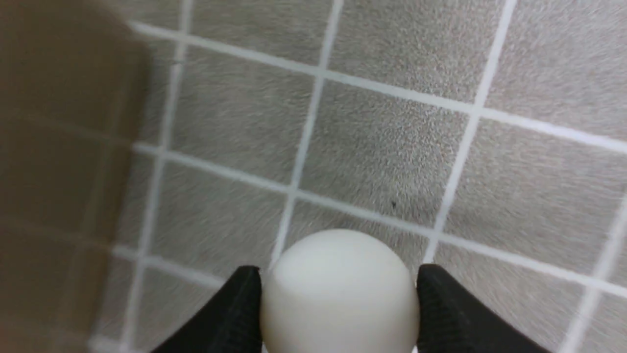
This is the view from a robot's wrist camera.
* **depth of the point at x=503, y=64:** 127 millimeters
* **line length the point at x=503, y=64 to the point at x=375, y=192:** 52 millimeters
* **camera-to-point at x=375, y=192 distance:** 140 millimeters
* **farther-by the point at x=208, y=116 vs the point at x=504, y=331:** 66 millimeters
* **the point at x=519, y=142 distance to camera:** 129 millimeters
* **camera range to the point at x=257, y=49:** 142 millimeters
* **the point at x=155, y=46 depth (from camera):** 149 millimeters
